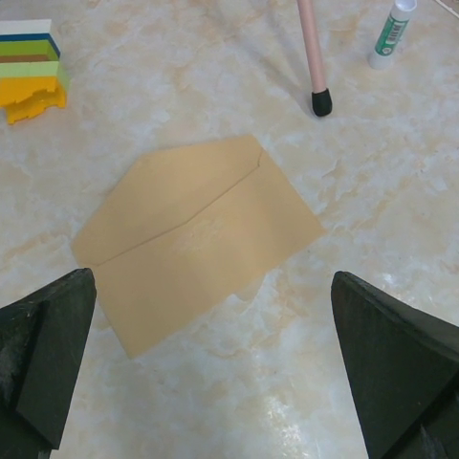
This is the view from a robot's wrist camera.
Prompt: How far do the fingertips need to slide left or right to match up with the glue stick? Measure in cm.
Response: Right 17.9 centimeters.

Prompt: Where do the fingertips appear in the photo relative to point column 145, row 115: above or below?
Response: Below.

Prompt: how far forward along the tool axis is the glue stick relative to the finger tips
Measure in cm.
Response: About 31.7 centimeters.

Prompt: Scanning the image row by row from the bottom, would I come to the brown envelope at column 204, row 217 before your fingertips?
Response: No.

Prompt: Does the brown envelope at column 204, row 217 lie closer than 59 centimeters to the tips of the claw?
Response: Yes.

